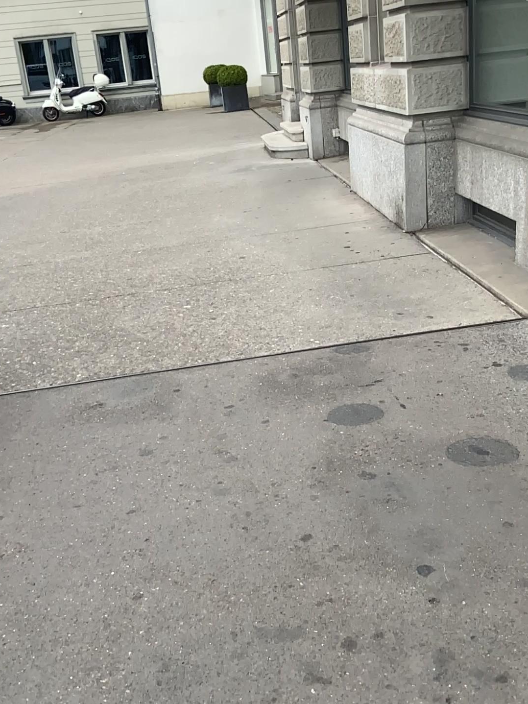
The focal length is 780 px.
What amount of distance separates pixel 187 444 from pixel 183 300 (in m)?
1.75

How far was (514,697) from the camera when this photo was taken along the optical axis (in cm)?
137

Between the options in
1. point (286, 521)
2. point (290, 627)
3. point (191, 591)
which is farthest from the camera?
point (286, 521)

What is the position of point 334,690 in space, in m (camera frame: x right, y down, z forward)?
(0.13, 0.61, 1.43)

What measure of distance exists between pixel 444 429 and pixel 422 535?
2.03 ft

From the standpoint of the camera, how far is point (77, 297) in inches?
178

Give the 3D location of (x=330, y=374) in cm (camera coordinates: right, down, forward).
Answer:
(26, 8, 301)

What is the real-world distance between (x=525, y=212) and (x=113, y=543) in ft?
9.42

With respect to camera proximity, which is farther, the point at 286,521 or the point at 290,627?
the point at 286,521

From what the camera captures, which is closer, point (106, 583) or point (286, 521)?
point (106, 583)

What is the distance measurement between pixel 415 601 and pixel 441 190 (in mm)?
3704

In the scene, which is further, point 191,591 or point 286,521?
point 286,521

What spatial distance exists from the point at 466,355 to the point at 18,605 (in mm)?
1912

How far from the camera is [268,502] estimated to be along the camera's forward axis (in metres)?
2.12

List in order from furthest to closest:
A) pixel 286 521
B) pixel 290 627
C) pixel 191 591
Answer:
pixel 286 521 → pixel 191 591 → pixel 290 627

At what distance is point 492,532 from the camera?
72.9 inches

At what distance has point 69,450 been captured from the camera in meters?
2.60

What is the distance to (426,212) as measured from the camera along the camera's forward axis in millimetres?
4938

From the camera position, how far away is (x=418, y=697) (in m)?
1.40

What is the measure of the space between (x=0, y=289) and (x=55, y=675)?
3.69m

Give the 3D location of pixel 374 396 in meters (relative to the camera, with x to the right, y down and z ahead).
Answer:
(0.39, 0.15, 2.75)

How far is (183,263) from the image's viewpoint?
4948mm

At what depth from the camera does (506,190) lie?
169 inches
